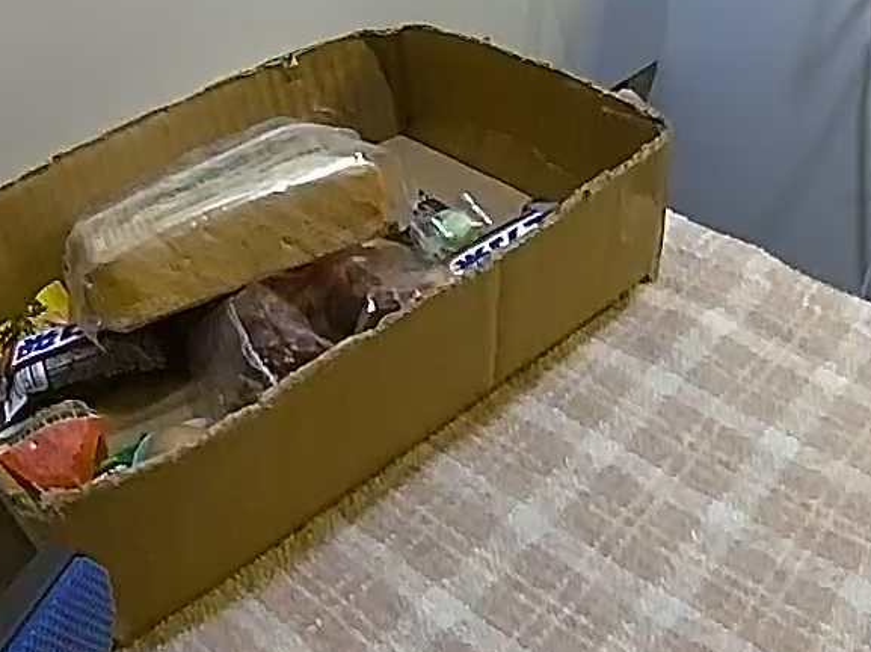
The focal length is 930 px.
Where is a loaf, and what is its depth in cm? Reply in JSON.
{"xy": [286, 190], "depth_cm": 30.9}
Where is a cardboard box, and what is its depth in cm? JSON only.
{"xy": [462, 109], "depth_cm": 42.6}
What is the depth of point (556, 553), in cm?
26.8
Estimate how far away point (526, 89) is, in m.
0.392
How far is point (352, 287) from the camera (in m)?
0.306
